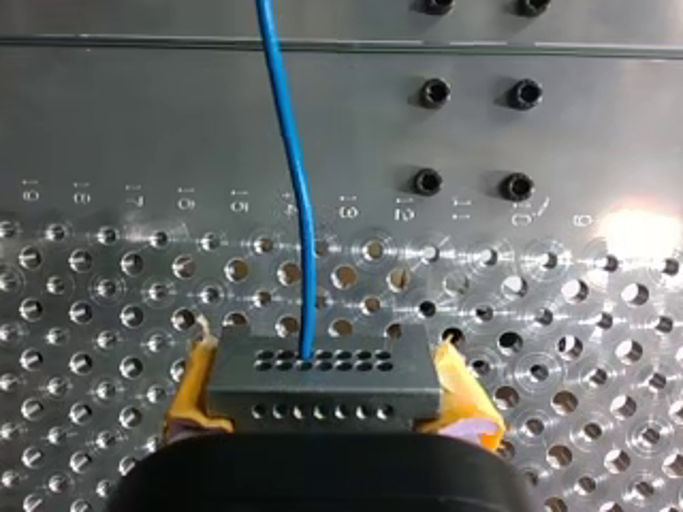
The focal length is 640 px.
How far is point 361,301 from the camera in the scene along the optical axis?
0.768ft

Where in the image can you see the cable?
[297, 193]

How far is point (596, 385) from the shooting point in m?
0.231

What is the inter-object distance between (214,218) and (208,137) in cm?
2.9

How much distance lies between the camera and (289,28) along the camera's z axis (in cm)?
22.6

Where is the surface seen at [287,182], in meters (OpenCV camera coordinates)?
(-0.020, -0.027, 0.232)

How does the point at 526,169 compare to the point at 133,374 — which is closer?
the point at 526,169

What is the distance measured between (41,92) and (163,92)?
0.046 metres

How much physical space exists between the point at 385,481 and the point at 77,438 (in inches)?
8.12

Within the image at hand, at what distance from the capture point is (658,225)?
223 mm

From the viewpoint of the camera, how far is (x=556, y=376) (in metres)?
0.232

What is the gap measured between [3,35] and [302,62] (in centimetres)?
11.1

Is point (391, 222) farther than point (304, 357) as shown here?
Yes

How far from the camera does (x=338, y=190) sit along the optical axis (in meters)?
0.231

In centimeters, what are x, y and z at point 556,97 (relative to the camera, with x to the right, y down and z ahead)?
(7.2, -5.3, 22.2)

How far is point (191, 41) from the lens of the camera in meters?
0.229

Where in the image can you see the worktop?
(607,353)

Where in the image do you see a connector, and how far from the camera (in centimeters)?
(329, 404), 10.9 centimeters

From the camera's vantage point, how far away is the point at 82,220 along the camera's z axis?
9.41 inches
